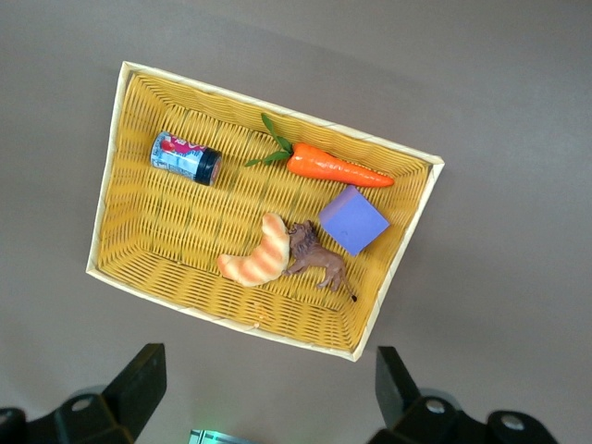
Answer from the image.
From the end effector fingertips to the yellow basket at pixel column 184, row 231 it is 0.386 m.
